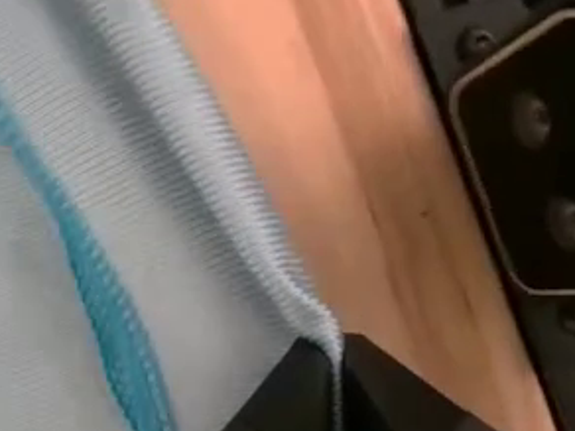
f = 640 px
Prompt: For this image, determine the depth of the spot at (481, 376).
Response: The spot at (481, 376) sits about 13.3cm away.

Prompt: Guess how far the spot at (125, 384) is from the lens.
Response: It's roughly 12.2cm from the lens.

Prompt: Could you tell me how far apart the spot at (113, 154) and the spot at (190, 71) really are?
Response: Looks like 2.2cm.

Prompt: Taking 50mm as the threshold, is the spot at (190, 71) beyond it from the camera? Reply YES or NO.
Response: YES.

